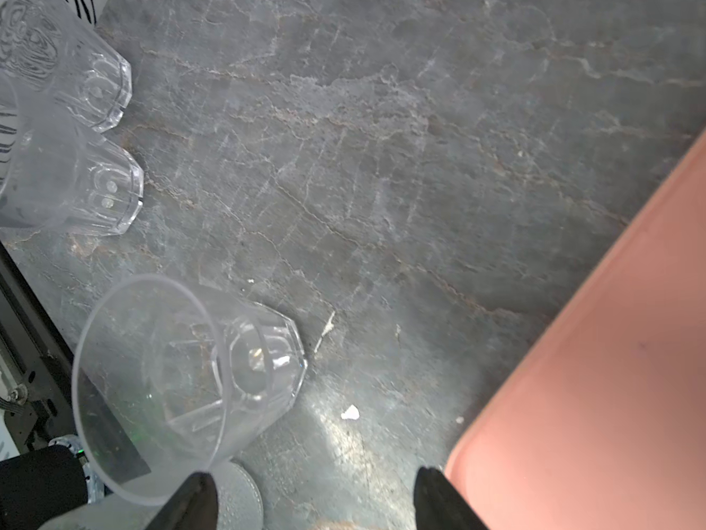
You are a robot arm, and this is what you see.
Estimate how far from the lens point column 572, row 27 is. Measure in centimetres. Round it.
approx. 19 centimetres

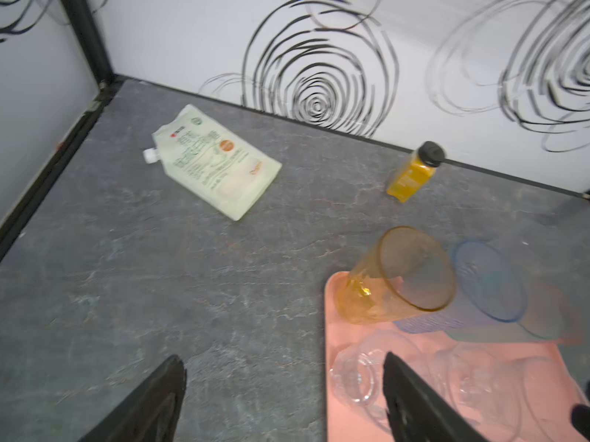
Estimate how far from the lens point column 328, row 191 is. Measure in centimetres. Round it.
approx. 46 centimetres

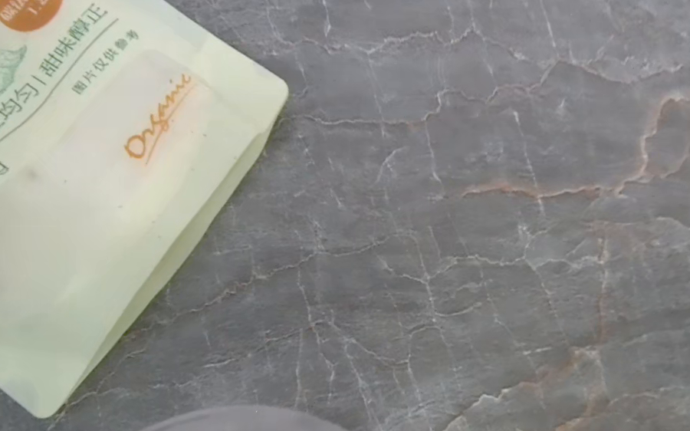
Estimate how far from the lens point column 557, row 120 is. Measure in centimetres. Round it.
approx. 21 centimetres

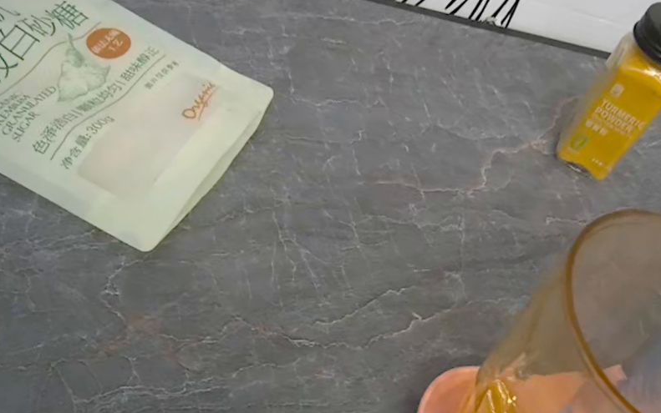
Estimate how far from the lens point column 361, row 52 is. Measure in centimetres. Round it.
approx. 44 centimetres

